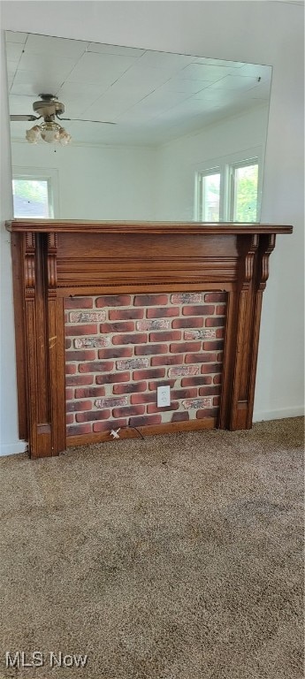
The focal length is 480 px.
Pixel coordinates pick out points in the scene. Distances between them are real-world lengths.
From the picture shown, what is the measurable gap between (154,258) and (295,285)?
0.91 meters

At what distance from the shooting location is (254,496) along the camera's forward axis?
82.5 inches

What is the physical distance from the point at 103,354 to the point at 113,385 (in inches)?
7.0

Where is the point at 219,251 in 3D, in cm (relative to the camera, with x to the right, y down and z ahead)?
(35, -46, 252)

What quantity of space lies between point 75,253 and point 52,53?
846 millimetres

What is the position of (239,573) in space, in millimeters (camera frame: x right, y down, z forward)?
(292, 788, 1630)

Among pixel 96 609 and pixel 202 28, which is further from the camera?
pixel 202 28

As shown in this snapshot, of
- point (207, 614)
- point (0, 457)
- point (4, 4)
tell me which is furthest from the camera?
point (0, 457)

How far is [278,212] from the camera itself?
8.66ft

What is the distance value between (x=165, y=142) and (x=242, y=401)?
1442 millimetres

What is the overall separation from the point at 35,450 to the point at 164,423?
0.72 m

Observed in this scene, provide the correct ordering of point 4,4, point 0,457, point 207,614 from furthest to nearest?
point 0,457 → point 4,4 → point 207,614

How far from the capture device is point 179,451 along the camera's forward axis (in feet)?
8.16

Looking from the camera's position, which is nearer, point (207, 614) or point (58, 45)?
point (207, 614)

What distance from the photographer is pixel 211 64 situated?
234 centimetres

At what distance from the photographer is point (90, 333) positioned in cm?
243

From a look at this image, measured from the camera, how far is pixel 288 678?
1.26 meters

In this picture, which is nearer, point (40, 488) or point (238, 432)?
point (40, 488)

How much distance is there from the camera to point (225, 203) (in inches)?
99.2

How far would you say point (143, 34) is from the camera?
221 cm

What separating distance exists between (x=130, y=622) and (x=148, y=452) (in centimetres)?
108

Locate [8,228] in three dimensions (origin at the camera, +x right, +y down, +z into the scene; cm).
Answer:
(-63, -48, 211)

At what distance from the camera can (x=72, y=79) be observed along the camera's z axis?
2.14m
